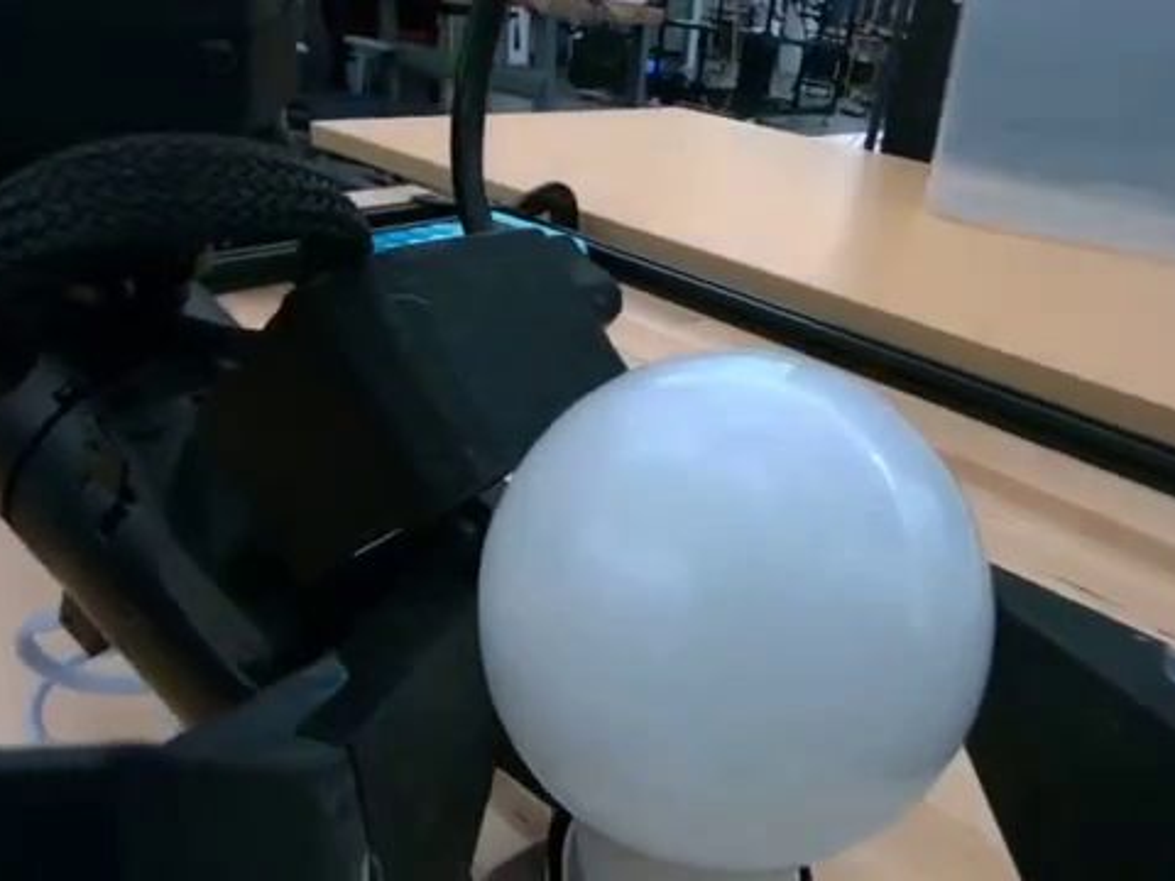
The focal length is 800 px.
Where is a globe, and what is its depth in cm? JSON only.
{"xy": [735, 600], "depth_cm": 7.4}
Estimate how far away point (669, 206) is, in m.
0.776
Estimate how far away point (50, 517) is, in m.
0.124
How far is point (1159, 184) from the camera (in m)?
0.813
